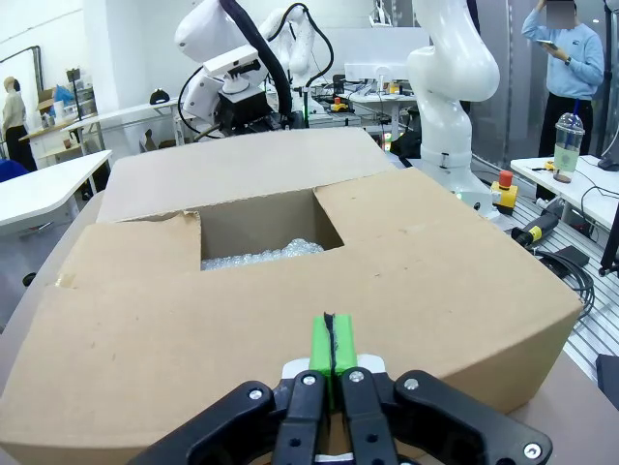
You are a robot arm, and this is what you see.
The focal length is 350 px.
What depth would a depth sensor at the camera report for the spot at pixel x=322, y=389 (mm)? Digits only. 96
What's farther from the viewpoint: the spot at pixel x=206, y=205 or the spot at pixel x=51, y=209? spot at pixel x=51, y=209
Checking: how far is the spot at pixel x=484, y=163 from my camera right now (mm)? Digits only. 3357
